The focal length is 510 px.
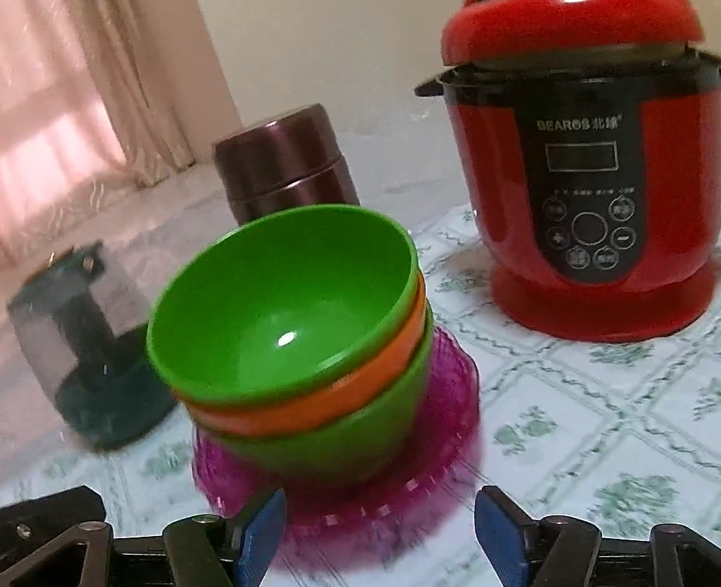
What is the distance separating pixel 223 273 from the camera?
12.45 inches

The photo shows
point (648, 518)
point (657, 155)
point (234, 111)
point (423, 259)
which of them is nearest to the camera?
point (648, 518)

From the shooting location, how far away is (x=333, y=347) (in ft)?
0.996

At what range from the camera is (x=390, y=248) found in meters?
0.284

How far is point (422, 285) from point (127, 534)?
26.7 centimetres

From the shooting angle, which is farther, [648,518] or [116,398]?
[116,398]

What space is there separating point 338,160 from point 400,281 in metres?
0.211

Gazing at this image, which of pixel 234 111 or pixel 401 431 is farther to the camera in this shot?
pixel 234 111

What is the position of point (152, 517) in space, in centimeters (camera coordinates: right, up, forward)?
(-15.1, -15.4, 31.9)

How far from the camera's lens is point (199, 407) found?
233mm

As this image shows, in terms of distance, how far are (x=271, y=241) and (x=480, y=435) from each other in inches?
7.11

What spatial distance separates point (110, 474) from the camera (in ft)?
1.224

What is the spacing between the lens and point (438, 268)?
50.9cm

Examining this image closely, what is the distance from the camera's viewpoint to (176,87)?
59.05 inches

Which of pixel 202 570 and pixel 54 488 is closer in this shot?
pixel 202 570

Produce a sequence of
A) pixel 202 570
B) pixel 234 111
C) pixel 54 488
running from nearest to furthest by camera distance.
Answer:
pixel 202 570, pixel 54 488, pixel 234 111

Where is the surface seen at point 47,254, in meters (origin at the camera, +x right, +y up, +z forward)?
(-0.982, 0.156, 1.401)

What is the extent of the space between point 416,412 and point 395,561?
8.2 centimetres

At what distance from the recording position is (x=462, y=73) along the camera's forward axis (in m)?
0.336

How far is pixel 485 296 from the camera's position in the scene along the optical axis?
447mm

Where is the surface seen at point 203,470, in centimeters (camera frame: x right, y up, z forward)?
(-9.7, -10.4, 28.7)

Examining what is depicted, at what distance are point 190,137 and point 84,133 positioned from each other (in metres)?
0.409

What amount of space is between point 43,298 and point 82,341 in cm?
4.9
